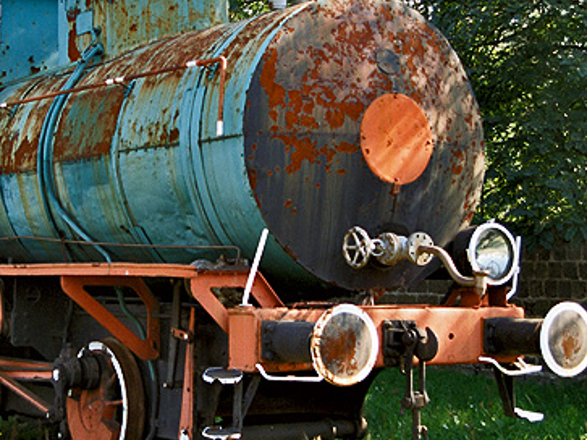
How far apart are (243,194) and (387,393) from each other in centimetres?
569

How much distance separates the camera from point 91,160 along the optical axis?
21.3 ft

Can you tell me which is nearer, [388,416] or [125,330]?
[125,330]

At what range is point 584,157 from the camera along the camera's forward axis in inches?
379

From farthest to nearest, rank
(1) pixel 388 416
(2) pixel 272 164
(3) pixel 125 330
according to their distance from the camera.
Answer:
(1) pixel 388 416 → (3) pixel 125 330 → (2) pixel 272 164

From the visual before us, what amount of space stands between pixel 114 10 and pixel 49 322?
7.82ft

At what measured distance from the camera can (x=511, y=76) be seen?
10125 millimetres

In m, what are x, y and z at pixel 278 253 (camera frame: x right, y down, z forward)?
(-0.08, 0.18, 5.48)

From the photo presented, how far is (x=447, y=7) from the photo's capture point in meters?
10.8

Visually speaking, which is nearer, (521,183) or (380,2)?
(380,2)

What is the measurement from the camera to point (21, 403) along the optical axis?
301 inches

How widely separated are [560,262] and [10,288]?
6020 millimetres

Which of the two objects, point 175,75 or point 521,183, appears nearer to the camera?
point 175,75

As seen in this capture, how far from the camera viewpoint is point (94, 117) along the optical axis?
6.60 meters

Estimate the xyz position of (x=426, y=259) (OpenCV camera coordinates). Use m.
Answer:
(0.73, 0.22, 5.67)

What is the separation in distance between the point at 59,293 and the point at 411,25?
325cm

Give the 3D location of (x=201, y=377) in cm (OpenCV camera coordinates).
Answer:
(-55, 93, 596)

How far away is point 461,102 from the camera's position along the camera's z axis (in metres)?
6.31

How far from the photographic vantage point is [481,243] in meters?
5.90

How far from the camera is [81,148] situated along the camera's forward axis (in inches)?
259

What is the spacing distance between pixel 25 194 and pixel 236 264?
242 cm

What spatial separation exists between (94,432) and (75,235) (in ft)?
4.36

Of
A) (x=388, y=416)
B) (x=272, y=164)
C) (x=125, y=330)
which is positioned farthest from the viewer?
(x=388, y=416)
